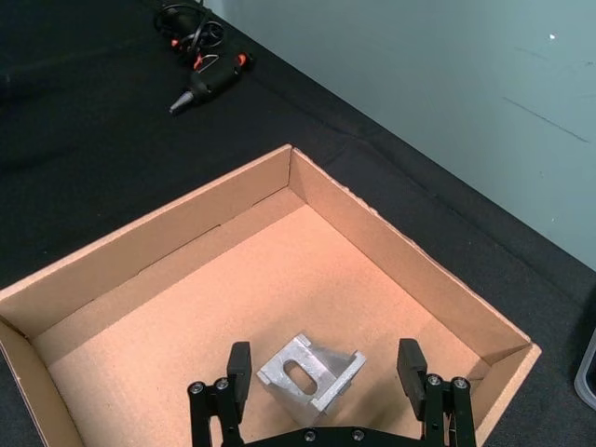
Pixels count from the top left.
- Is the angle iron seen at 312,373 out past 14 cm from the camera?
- yes
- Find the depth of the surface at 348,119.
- 36.2 cm
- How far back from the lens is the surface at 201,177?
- 29.6 cm
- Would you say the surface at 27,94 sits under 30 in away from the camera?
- yes
